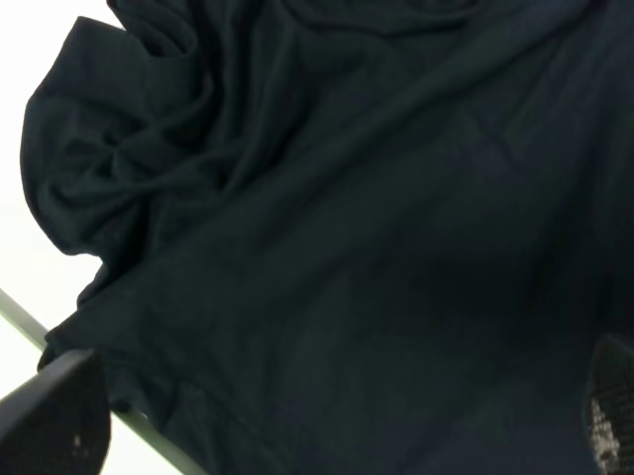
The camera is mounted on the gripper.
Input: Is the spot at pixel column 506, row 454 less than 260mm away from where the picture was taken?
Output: No.
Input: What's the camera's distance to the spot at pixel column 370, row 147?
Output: The distance from the camera to the spot at pixel column 370, row 147 comes out to 334mm.
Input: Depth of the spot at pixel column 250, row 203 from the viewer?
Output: The spot at pixel column 250, row 203 appears at a camera distance of 325mm.
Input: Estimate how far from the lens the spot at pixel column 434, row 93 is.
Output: The depth of the spot at pixel column 434, row 93 is 332mm.
